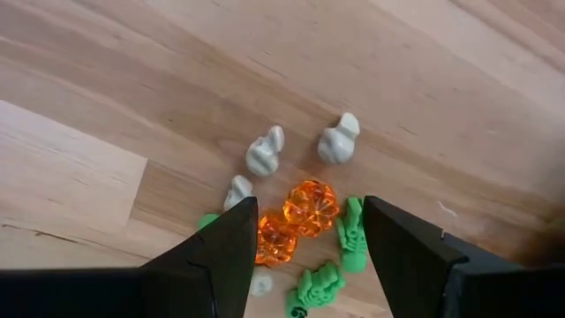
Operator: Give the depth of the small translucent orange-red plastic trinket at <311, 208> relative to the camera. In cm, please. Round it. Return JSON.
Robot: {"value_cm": 11}
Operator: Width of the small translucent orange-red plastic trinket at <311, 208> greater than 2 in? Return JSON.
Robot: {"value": false}
